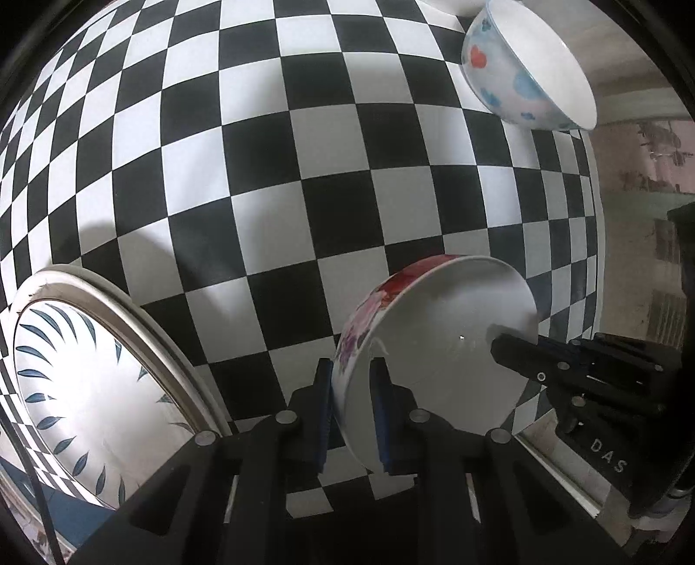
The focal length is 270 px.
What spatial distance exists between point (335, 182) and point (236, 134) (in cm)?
6.8

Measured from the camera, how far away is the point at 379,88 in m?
0.138

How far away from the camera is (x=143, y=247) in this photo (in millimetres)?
128

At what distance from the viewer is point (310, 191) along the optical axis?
0.480 ft

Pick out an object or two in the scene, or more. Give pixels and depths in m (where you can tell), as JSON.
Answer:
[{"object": "flowered bowl", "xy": [434, 347], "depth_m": 0.153}, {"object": "large plate", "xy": [87, 391]}]

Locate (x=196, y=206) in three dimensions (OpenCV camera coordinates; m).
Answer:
(-0.089, -0.050, 0.132)

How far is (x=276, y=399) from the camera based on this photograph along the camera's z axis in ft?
0.559

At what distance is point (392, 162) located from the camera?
153 mm

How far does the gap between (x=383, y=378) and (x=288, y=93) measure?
0.166m

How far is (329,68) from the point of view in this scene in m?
0.128

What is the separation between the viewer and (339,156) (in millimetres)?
145

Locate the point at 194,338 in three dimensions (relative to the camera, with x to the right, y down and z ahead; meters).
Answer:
(-0.098, 0.029, 0.148)

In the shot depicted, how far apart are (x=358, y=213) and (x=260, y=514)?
0.498 ft

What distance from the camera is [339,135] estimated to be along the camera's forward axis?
5.58 inches
